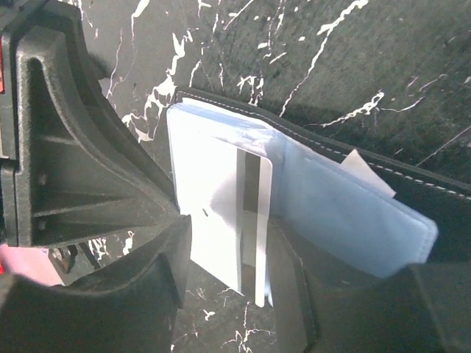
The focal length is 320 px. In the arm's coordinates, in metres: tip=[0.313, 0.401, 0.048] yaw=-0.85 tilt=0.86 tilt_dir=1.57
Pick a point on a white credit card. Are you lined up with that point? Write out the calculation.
White credit card: at (225, 213)
Going straight down, the gripper lands at: (235, 216)
Gap right in the picture: about -0.007 m
Gap up in the picture: about 0.000 m
Picture right, in the arm's axes = (cos(yaw), sin(yaw)) = (cos(-0.85), sin(-0.85)) = (0.660, -0.751)
Picture up, in the arm's axes = (-sin(yaw), cos(yaw)) = (0.751, 0.660)
Move = gap right * picture right + gap up * picture up = -0.007 * (0.660, -0.751) + 0.000 * (0.751, 0.660) = (-0.005, 0.005) m
Goal = tip + move = (0.313, 0.401) + (-0.005, 0.005) = (0.308, 0.406) m
Length of the move = sqrt((-0.005)^2 + 0.005^2) = 0.007 m
Lined up (within 0.02 m)? 0.007 < 0.02, so yes
